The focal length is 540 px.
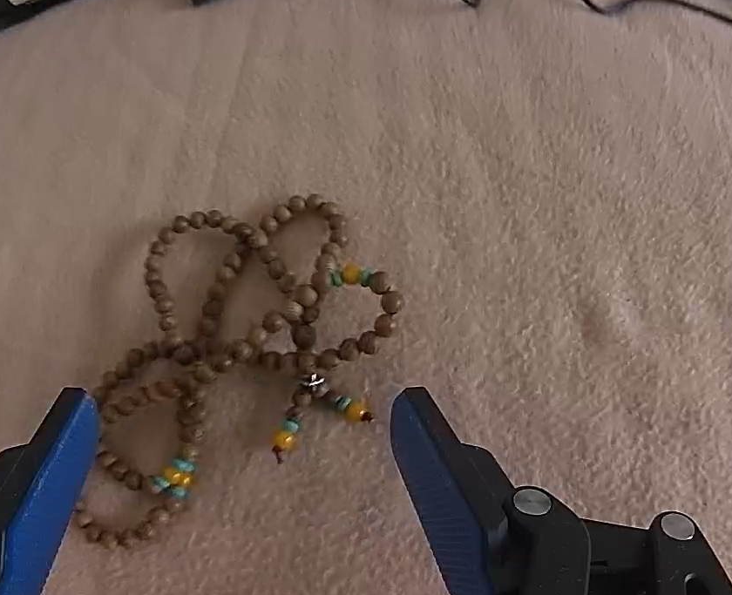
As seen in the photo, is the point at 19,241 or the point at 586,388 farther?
the point at 19,241

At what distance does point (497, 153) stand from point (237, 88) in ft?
0.381

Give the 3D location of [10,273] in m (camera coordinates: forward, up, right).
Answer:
(0.192, 0.008, -0.150)

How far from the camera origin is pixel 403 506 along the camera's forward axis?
0.153 meters

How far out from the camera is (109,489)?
15.8 cm

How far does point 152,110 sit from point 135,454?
0.153 meters

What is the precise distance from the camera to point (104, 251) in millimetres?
193

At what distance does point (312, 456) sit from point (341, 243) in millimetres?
71

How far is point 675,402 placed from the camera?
0.515ft

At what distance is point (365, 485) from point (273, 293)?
7.2 cm

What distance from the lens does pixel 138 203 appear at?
0.659 feet

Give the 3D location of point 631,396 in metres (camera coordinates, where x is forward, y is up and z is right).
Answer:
(0.160, -0.033, 0.089)

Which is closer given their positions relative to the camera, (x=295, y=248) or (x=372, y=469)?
(x=372, y=469)

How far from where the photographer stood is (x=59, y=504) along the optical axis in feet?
0.266

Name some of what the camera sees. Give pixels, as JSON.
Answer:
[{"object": "tangled wooden bead necklace", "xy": [248, 349]}]

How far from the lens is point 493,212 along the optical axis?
7.41 inches

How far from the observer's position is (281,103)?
21.5cm

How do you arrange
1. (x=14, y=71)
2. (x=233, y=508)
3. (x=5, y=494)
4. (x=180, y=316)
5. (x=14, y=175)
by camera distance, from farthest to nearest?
(x=14, y=71) → (x=14, y=175) → (x=180, y=316) → (x=233, y=508) → (x=5, y=494)
